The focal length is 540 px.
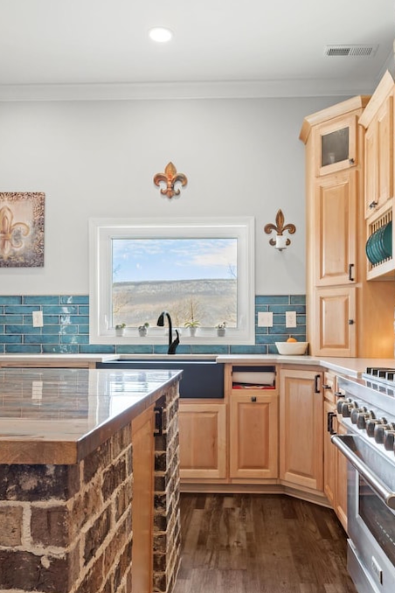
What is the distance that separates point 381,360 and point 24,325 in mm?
2695

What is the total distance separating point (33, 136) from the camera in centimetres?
434

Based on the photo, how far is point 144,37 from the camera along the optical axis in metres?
3.53

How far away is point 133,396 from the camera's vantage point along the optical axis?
4.52 feet

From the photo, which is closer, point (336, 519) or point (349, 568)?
point (349, 568)

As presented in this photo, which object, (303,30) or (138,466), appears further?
(303,30)

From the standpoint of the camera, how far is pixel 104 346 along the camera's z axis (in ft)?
13.9

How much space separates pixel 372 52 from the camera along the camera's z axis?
12.0 feet

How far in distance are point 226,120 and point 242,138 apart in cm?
19

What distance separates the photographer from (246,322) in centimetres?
414

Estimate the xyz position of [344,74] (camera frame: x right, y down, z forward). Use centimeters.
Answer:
(107, -160, 398)

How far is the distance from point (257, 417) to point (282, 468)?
1.19ft

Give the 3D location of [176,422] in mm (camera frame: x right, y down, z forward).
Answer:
(-89, 546, 2354)

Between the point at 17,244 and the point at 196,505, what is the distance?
2.39 meters

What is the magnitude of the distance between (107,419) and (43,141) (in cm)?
377

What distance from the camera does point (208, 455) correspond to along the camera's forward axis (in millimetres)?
3519

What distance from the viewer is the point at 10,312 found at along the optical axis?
14.1 feet

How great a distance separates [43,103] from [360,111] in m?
2.43

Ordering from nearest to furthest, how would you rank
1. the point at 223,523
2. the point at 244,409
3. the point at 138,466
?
1. the point at 138,466
2. the point at 223,523
3. the point at 244,409

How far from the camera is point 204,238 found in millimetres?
4257

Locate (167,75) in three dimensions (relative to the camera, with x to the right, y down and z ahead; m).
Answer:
(-0.22, -1.60, 4.05)

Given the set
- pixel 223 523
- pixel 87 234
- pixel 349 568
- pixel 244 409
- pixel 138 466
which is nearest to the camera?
pixel 138 466

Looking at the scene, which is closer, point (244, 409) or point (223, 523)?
point (223, 523)
